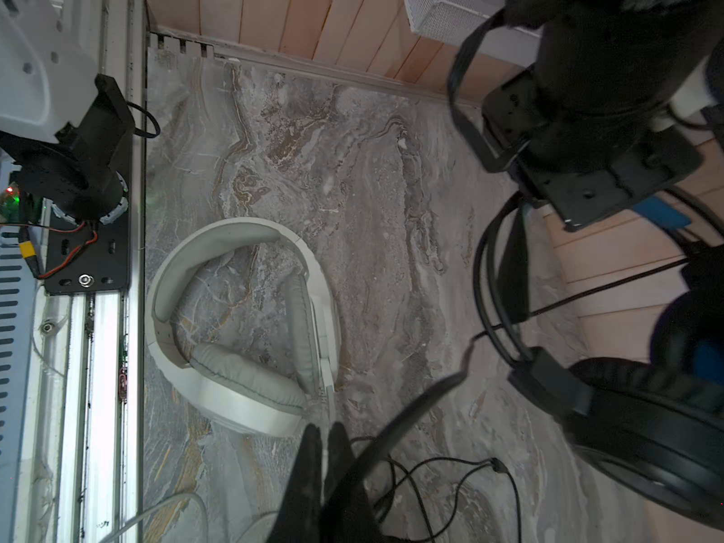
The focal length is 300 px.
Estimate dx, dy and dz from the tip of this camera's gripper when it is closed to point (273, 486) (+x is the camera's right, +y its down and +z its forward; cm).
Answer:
(-8.0, 16.2, 21.8)

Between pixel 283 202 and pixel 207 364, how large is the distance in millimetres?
234

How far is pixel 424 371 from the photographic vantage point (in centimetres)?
43.8

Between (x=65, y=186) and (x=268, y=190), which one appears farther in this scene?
(x=268, y=190)

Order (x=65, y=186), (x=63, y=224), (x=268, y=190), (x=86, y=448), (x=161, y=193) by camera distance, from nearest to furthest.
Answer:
(x=65, y=186)
(x=86, y=448)
(x=63, y=224)
(x=161, y=193)
(x=268, y=190)

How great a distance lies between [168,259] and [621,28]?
0.34 m

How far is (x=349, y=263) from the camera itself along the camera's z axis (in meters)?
0.43

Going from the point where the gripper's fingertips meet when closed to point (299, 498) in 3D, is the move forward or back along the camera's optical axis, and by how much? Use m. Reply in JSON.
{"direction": "back", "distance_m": 0.031}

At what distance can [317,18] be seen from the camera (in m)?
0.50

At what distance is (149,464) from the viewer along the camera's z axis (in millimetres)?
267

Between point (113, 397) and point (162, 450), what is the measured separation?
6.9 centimetres

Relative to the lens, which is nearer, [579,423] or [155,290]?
[579,423]

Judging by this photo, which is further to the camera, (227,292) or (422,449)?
(422,449)

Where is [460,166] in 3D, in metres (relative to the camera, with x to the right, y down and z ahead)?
(0.181, -0.187, 0.602)

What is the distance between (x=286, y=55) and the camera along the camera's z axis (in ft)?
1.78

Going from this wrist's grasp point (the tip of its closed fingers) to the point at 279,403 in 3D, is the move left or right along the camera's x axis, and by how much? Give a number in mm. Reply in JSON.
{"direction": "left", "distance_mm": 56}

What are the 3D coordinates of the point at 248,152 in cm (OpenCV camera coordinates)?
(-16.0, -15.5, 40.4)

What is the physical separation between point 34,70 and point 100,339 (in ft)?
0.74

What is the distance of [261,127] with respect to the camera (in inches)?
16.71

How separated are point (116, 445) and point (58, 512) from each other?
57 millimetres

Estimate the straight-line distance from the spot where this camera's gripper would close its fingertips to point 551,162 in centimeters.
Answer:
19.1

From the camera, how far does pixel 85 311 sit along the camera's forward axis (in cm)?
27.4

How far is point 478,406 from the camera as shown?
46.3 centimetres

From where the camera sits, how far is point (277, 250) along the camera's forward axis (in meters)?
0.39

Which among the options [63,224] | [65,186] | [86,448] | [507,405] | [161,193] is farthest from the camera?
[507,405]

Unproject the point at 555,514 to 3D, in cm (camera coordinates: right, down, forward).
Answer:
(26.6, 31.8, 47.4)

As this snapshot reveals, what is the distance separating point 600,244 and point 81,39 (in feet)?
2.86
